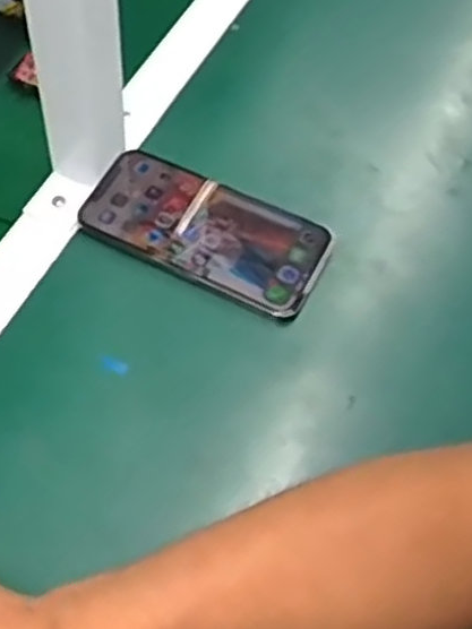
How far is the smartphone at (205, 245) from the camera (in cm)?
55.1
